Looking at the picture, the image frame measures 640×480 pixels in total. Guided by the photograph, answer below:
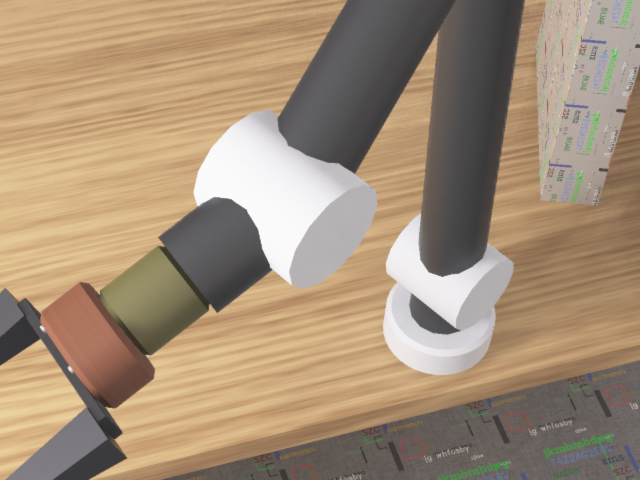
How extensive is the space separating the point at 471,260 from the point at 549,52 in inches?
12.85

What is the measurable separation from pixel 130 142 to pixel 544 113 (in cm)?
38.6

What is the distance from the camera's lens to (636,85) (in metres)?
1.581

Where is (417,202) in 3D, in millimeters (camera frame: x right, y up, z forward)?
(89, 34, 1469)

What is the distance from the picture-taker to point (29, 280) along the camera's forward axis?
1.387 meters

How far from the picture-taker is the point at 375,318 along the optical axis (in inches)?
54.48

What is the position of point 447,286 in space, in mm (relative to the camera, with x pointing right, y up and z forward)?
(101, -37, 1271)

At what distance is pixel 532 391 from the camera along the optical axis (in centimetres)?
220.2

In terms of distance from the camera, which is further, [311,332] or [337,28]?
[311,332]

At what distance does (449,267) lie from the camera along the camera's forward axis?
4.139 feet

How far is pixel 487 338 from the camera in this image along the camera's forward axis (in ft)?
4.394

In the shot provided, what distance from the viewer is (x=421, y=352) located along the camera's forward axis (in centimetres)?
132.7

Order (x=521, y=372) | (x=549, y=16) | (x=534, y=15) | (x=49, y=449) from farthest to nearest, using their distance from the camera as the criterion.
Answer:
(x=534, y=15), (x=549, y=16), (x=521, y=372), (x=49, y=449)

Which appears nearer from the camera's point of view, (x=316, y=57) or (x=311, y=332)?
(x=316, y=57)

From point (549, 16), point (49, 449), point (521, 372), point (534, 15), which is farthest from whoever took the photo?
point (534, 15)

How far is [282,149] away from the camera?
2.908 feet

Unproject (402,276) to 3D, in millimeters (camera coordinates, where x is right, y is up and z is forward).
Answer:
(66, -29, 1299)

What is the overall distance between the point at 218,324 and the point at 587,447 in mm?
921

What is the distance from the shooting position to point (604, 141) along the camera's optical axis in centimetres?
141.2

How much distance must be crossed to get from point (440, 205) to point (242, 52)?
0.437 meters

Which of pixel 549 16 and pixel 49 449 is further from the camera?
pixel 549 16

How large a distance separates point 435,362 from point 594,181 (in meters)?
0.248

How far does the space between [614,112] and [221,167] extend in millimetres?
586
